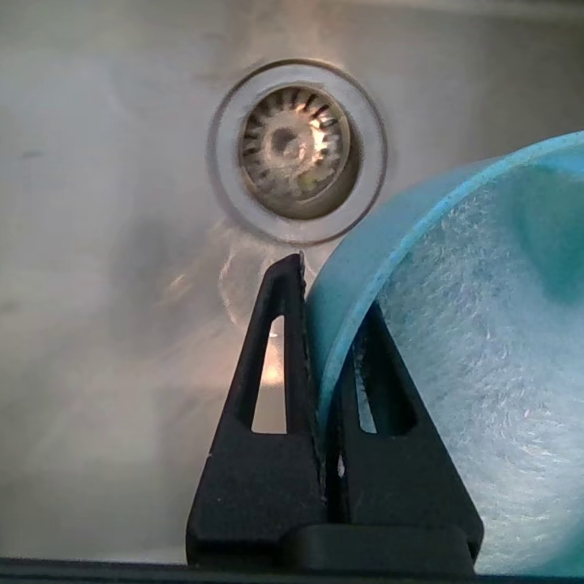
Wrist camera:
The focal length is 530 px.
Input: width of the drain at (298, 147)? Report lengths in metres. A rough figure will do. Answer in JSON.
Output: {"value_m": 0.12}
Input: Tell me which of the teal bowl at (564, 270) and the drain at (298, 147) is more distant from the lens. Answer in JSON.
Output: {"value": "drain"}
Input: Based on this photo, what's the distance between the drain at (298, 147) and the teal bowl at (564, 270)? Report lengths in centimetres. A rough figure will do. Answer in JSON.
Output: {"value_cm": 22}
